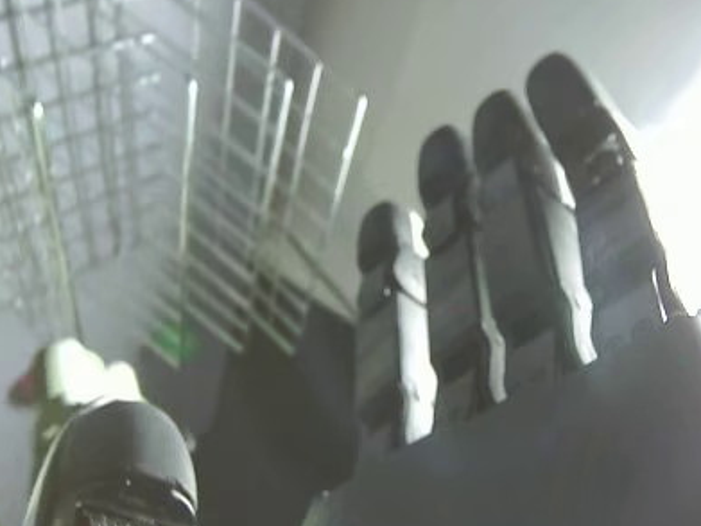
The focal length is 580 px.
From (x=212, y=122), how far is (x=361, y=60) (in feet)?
0.392

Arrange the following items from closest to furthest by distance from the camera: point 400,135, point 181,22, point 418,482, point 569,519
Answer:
point 569,519 → point 418,482 → point 181,22 → point 400,135

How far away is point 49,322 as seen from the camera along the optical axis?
0.466m

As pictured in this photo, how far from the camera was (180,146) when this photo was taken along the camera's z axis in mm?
443

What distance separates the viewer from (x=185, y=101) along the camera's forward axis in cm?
41.8

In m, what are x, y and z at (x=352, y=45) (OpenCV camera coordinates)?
(0.003, -0.162, 0.455)

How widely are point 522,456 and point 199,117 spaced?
1.342 ft

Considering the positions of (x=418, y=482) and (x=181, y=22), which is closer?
(x=418, y=482)

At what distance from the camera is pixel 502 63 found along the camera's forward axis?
1.324ft

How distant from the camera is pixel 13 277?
0.414 meters

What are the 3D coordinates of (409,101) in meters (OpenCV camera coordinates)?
(0.047, -0.125, 0.461)

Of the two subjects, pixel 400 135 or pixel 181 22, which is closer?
pixel 181 22

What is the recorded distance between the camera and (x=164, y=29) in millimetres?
365

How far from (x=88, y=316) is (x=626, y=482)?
0.493 m

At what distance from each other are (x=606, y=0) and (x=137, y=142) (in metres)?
0.310

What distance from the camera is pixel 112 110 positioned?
1.244 ft

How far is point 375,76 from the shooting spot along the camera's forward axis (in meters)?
0.462

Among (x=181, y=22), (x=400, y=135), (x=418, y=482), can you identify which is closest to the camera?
(x=418, y=482)

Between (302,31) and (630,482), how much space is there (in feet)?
1.461

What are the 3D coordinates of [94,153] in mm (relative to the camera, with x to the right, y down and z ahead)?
(-153, -65, 391)

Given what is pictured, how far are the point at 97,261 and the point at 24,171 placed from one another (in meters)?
0.106

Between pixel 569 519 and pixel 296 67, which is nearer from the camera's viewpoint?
pixel 569 519

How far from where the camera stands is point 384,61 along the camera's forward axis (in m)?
0.451
